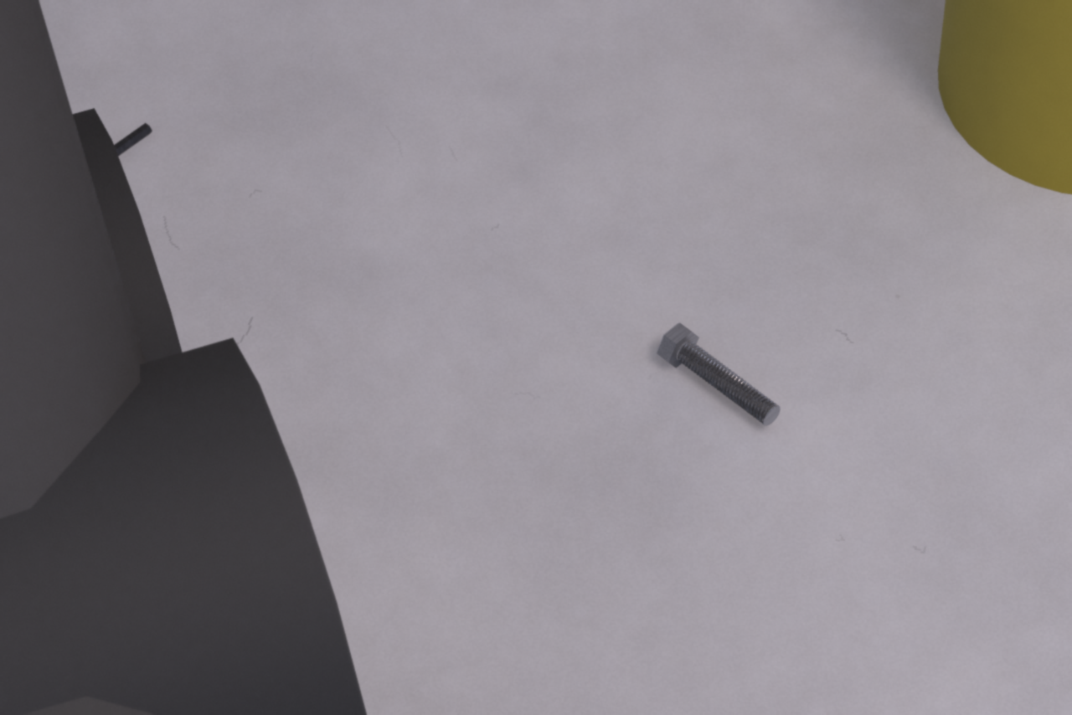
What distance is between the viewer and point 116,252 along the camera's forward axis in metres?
0.54

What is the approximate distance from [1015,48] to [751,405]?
11.0 centimetres

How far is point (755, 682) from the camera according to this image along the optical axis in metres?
0.71

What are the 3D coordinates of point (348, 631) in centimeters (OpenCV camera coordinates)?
(-4.3, 6.2, 72.1)

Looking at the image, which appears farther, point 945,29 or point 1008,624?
point 945,29

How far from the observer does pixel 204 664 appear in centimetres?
43.2

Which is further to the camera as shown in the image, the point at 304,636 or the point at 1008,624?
the point at 1008,624

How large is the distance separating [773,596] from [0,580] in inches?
12.65

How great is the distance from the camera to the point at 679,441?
29.63 inches

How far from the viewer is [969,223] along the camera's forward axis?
79.3 centimetres

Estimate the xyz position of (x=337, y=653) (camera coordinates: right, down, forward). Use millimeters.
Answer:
(-27, 41, 436)

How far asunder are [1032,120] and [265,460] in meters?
0.39

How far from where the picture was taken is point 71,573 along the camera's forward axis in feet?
1.42

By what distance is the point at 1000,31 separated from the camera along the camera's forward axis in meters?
0.77

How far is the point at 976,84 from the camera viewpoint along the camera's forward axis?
0.79 metres

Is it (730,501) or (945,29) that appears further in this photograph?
(945,29)

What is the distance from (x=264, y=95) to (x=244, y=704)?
1.345ft
